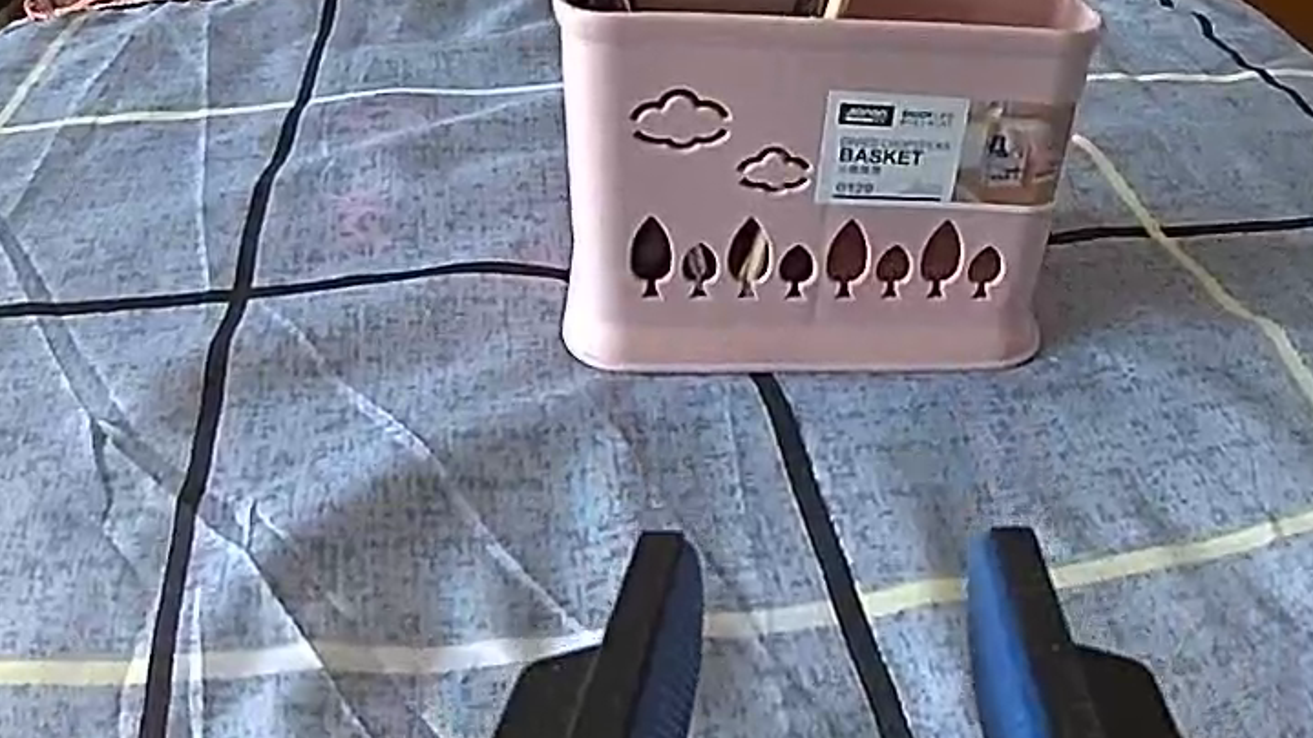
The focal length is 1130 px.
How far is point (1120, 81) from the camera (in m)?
0.55
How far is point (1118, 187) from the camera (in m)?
0.45
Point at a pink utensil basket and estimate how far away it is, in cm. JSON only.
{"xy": [787, 192], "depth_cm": 30.8}
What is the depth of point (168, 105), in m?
0.45
